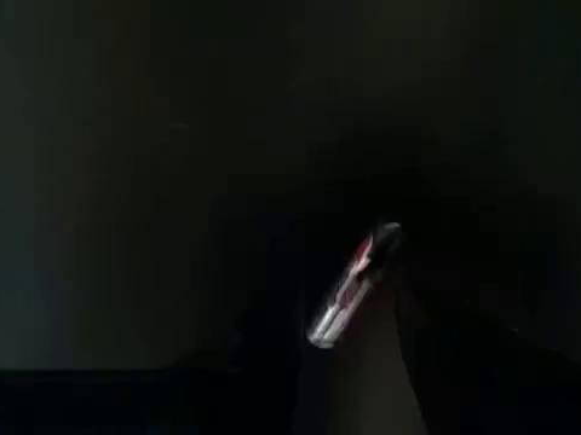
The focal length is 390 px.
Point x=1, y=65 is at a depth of 15 cm.
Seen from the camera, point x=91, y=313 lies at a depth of 16 cm.
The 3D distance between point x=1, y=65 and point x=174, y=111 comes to 7 cm.
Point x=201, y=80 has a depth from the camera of 13 cm.
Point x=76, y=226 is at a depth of 15 cm.
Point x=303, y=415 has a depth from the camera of 14 cm.
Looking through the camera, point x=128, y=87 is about 14 cm away.
